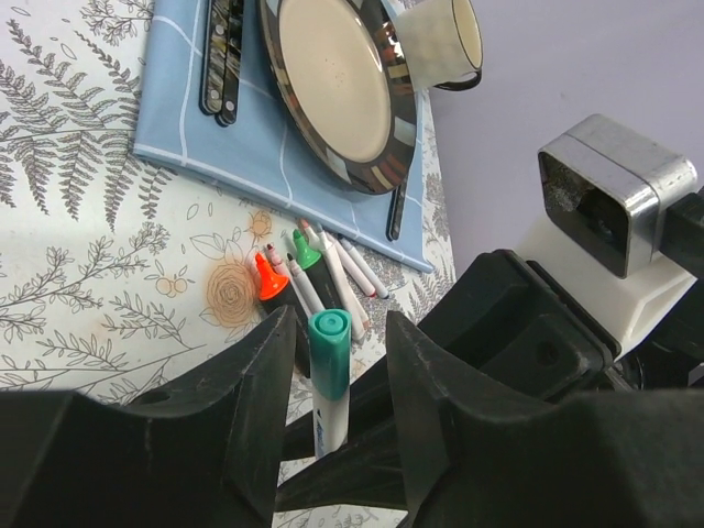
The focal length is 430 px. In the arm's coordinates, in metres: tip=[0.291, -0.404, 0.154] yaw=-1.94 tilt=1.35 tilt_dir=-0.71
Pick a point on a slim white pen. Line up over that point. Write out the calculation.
Slim white pen: pixel (301, 281)
Spot straight below the gripper: (132, 342)
Gap right in the image ≈ 0.108 m
Gap up in the image ≈ 0.054 m
Image right, in the arm's axes = (cos(yaw), sin(yaw)) = (cos(-1.94), sin(-1.94)) = (-0.361, -0.933)
Image up, in the arm's axes = (-sin(yaw), cos(yaw)) = (0.933, -0.361)
Move = gap right × image right + gap up × image up = 0.108 × (-0.361, -0.933) + 0.054 × (0.933, -0.361) = (0.011, -0.120) m
Target = tip + move = (0.291, -0.404) + (0.011, -0.120) = (0.302, -0.524) m
Length of the move = √(0.011² + (-0.120)²) = 0.121 m
Lined up before moving (within 0.02 m)? 0.121 ≥ 0.02, so no
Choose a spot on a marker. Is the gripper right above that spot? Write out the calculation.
Marker: pixel (328, 327)
Spot straight below the gripper: (132, 342)
Gap right in the image ≈ -0.026 m, ignoring height (the point only appears right of the landing spot because of the viewpoint)
Gap up in the image ≈ -0.007 m, ignoring height (the point only appears above the landing spot because of the viewpoint)
Image right, in the arm's axes = (cos(yaw), sin(yaw)) = (cos(-1.94), sin(-1.94)) = (-0.361, -0.933)
Image up, in the arm's axes = (-sin(yaw), cos(yaw)) = (0.933, -0.361)
Move = gap right × image right + gap up × image up = -0.026 × (-0.361, -0.933) + (-0.007) × (0.933, -0.361) = (0.003, 0.027) m
Target = tip + move = (0.291, -0.404) + (0.003, 0.027) = (0.294, -0.377) m
Length of the move = √(0.003² + 0.027²) = 0.027 m
Lined up (within 0.02 m)? 0.027 ≥ 0.02, so no
